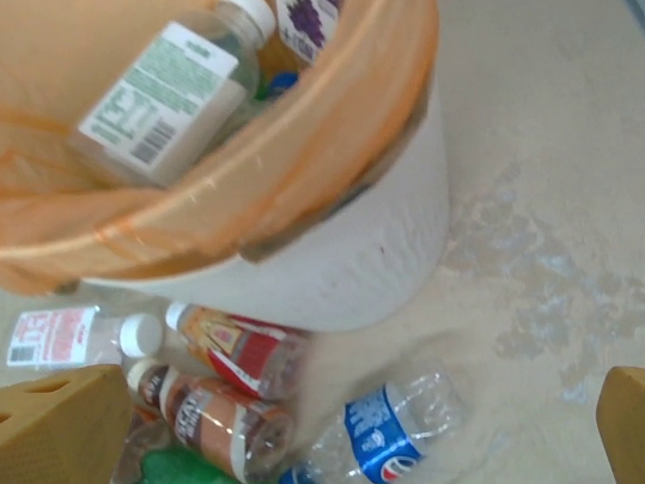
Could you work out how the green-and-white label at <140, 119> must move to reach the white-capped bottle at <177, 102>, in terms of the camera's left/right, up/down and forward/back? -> Right 2.0 cm, then up 1.2 cm, then forward 0.7 cm.
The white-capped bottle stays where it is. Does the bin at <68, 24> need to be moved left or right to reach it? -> Right.
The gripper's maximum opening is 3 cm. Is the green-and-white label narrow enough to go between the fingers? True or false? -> False.
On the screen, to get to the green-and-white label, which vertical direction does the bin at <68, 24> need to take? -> Down.
